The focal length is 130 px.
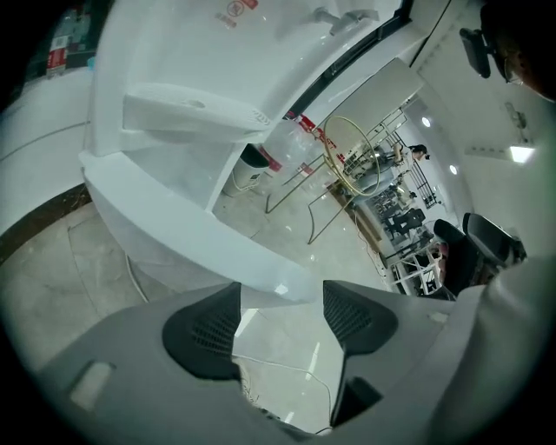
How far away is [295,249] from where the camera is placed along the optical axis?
2.606 feet

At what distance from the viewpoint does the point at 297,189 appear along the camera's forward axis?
1.262 metres

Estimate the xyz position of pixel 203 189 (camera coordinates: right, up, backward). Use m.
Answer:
(-0.245, 0.106, -0.390)

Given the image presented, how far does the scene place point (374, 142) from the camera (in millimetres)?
1677

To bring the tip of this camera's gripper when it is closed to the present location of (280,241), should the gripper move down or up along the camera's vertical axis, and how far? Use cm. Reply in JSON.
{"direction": "down", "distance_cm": 5.9}

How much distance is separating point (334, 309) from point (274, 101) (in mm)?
322

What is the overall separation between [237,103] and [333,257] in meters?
1.133

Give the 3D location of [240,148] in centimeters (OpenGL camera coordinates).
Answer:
(-9.9, 18.8, -30.5)

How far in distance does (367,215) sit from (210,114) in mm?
2829

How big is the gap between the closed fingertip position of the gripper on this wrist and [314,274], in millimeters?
764

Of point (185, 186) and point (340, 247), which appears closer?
point (185, 186)

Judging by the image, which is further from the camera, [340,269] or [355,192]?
[340,269]

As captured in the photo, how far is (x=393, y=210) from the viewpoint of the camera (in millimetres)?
3330

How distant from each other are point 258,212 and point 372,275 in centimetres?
175.8

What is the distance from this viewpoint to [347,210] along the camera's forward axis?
2119mm

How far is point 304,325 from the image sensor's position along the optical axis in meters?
0.536

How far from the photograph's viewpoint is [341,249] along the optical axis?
1.239 m

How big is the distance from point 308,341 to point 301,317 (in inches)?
4.92

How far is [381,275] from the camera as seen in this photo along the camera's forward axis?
182.4 cm

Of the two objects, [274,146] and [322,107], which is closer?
[274,146]

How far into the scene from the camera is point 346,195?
6.805 feet

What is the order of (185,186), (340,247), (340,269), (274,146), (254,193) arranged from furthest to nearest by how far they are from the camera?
(340,247), (340,269), (254,193), (274,146), (185,186)

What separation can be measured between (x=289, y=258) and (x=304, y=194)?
794mm

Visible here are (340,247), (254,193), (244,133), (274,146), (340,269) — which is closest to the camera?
(244,133)

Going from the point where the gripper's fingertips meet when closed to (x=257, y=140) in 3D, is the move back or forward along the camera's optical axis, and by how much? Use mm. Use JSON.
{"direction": "forward", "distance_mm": 140}

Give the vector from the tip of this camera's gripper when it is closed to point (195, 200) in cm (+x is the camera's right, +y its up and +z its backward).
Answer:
(-31.0, 13.0, -31.6)

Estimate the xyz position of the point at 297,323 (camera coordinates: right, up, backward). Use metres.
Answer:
(0.087, -0.478, -0.523)
